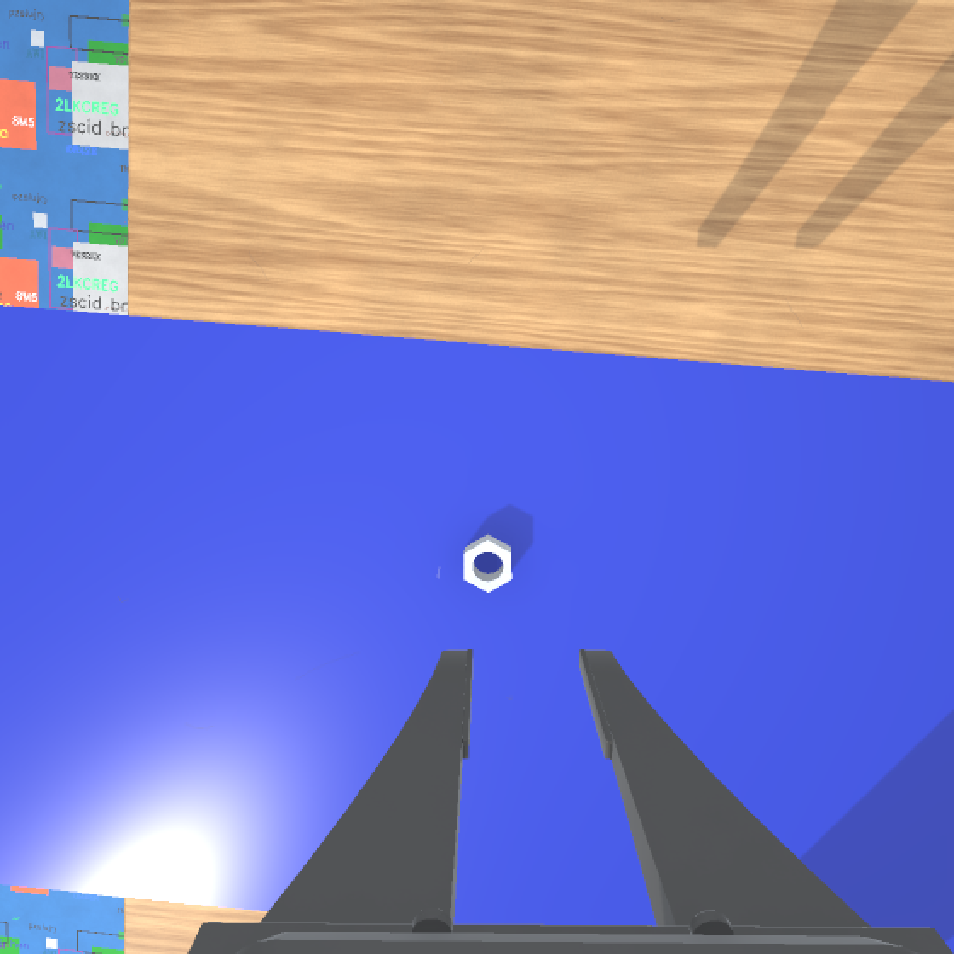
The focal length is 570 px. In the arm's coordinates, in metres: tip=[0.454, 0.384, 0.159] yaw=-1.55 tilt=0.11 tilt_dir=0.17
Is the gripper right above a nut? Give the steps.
Nut: pixel (479, 576)
Where the gripper would land: (514, 558)
Gap right in the picture ≈ -0.014 m
Gap up in the picture ≈ -0.006 m
Picture right, in the arm's axes = (cos(yaw), sin(yaw)) = (cos(-1.55), sin(-1.55)) = (0.021, -1.000)
Picture up, in the arm's axes = (-sin(yaw), cos(yaw)) = (1.000, 0.021)
Move = gap right × picture right + gap up × picture up = -0.014 × (0.021, -1.000) + (-0.006) × (1.000, 0.021) = (-0.006, 0.014) m
New position = tip + move = (0.454, 0.384) + (-0.006, 0.014) = (0.448, 0.398) m
Distance to move = √((-0.006)² + 0.014²) = 0.015 m
Lined up (within 0.02 m)? 0.015 < 0.02, so yes
